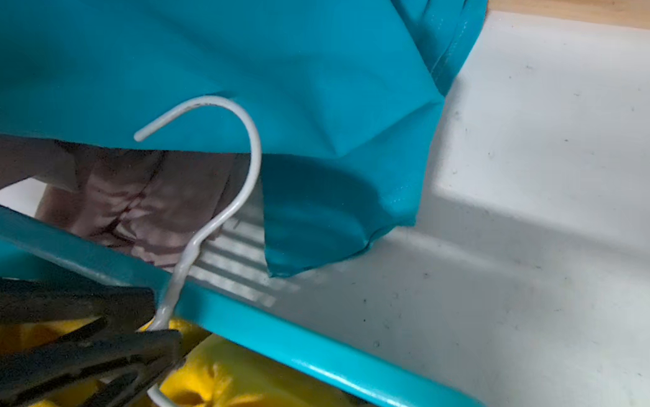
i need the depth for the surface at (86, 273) Approximately 21.3 cm
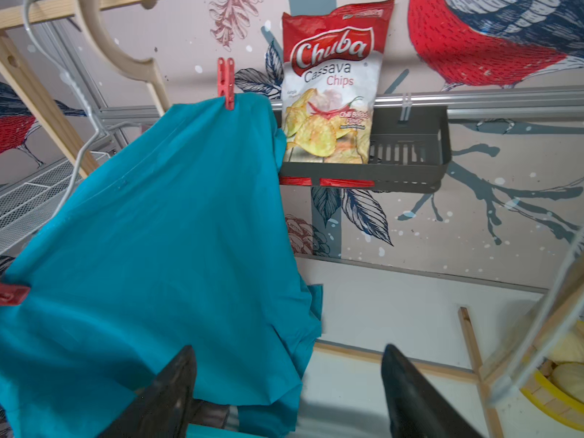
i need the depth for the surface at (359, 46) Approximately 38.3 cm
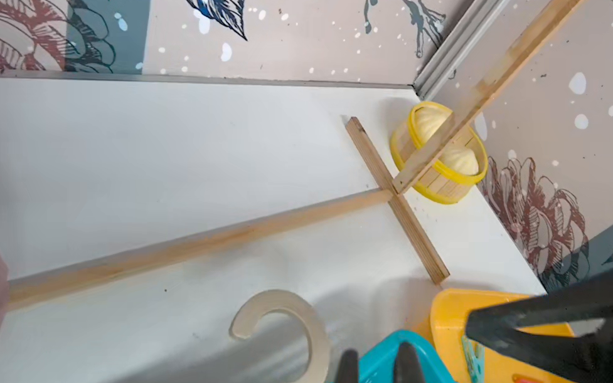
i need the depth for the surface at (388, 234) Approximately 60.5 cm
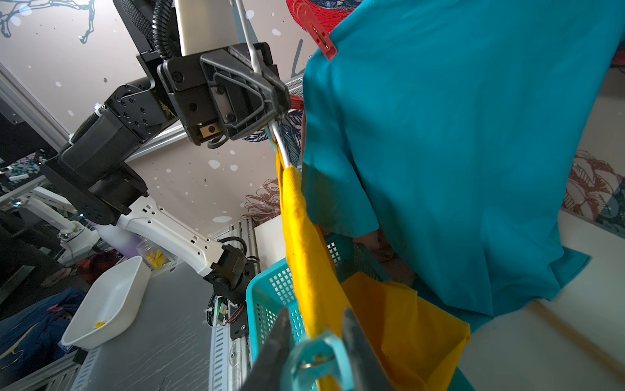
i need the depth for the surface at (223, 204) Approximately 79.9 cm
